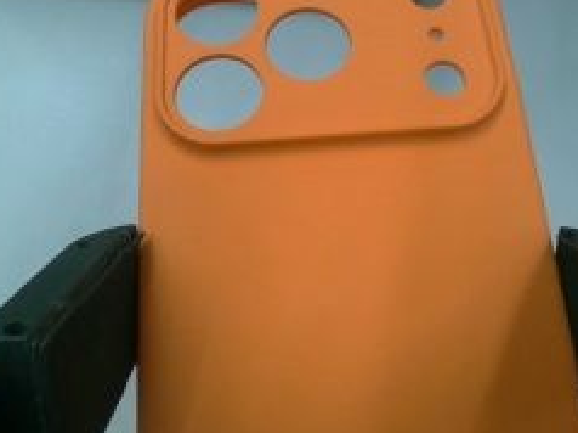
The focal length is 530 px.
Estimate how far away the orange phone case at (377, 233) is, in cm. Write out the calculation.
Physical span ≈ 6.7 cm
Opposite edges: (144, 233), (547, 233)
Span in the image = 547 − 144 = 403 px
Depth = focal length × physical span / span in the image = 530 × 6.7 / 403 = 8.8 cm
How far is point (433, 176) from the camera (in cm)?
9.0
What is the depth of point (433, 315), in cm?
8.3
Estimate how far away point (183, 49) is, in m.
0.098
